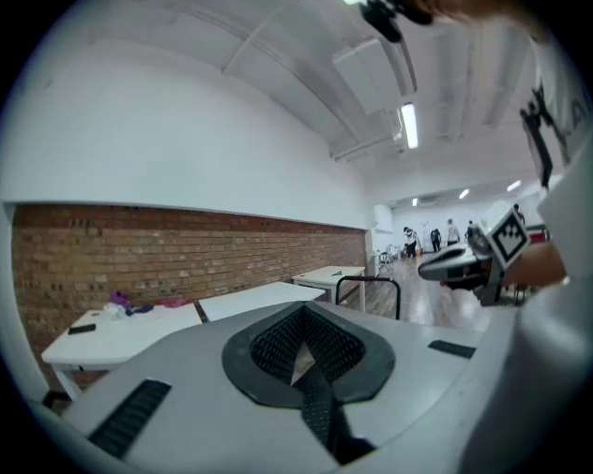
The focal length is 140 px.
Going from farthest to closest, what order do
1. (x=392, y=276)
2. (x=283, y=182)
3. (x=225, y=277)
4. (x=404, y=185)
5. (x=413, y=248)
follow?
(x=413, y=248) → (x=392, y=276) → (x=404, y=185) → (x=283, y=182) → (x=225, y=277)

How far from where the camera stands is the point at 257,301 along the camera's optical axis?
935 mm

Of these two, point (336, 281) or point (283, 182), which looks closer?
point (336, 281)

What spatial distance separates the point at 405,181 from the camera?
2817mm

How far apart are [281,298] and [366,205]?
346.1cm

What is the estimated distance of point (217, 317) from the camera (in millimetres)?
678

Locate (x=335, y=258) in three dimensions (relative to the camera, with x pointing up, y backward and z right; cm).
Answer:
(-36.3, -236.5, 66.4)

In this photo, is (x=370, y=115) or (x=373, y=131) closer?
(x=370, y=115)

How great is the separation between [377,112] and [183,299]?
11.362ft

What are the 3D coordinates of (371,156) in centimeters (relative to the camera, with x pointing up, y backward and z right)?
(201.0, -301.9, 186.1)

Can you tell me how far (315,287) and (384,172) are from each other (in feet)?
11.62

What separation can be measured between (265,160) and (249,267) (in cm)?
106.5

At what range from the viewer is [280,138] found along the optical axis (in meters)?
1.50

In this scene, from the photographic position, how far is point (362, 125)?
81.33 inches

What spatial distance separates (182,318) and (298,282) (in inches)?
45.34

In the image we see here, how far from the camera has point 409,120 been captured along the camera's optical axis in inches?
53.32

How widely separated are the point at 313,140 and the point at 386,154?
2165mm

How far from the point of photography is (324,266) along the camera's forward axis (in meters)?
2.10

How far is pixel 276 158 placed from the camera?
1.44 meters

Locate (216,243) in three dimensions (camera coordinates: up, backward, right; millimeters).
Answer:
(-51, -1076, -654)

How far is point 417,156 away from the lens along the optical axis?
254.8cm

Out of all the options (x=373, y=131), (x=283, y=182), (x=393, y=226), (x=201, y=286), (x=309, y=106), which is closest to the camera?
(x=201, y=286)

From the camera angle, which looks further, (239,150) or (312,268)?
(312,268)
